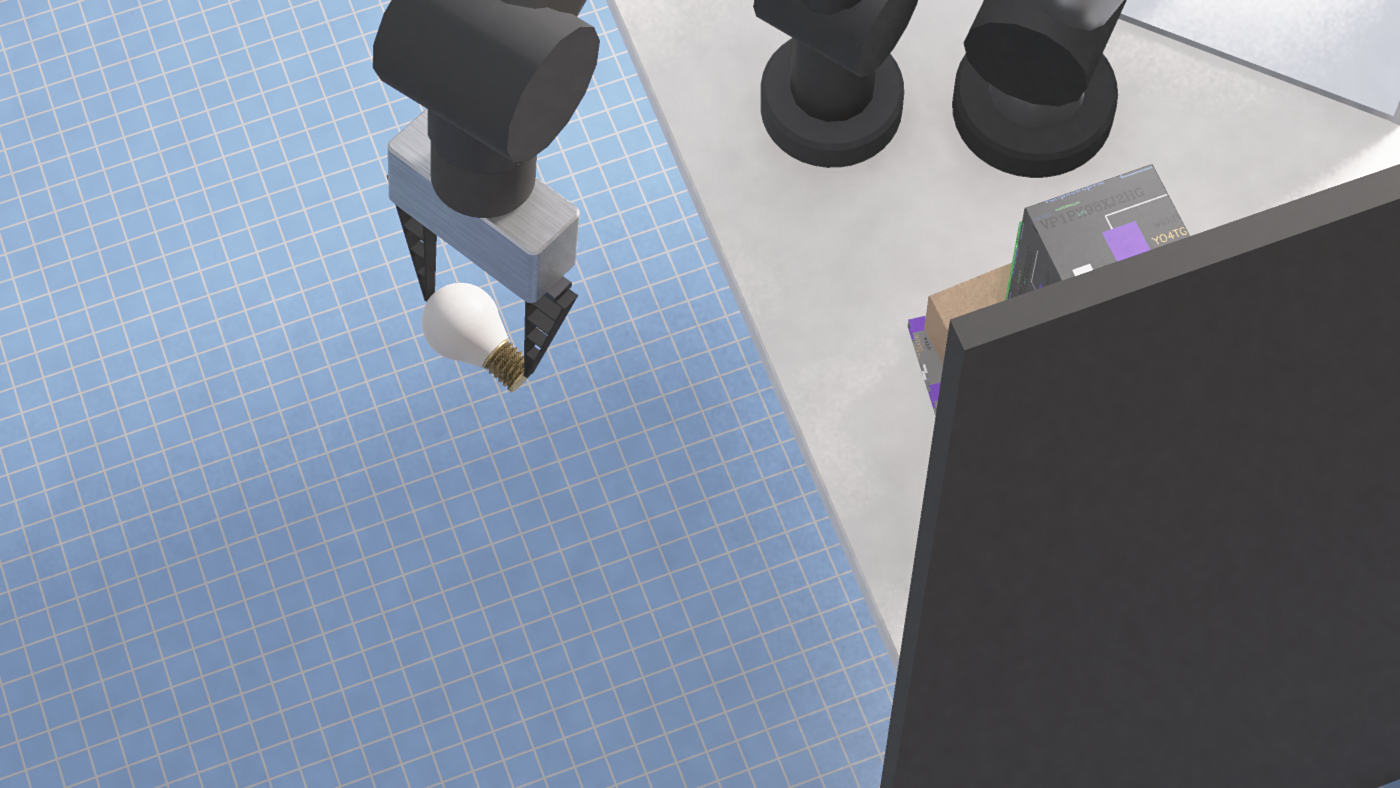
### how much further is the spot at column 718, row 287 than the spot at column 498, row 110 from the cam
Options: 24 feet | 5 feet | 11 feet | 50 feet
5 feet

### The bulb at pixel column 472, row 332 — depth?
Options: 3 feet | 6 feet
6 feet

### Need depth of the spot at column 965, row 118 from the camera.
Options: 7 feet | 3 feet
7 feet

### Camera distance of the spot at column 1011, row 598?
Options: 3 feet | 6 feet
6 feet

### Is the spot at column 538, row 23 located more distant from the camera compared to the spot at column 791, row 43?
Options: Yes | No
No

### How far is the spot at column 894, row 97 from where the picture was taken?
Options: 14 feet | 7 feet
7 feet

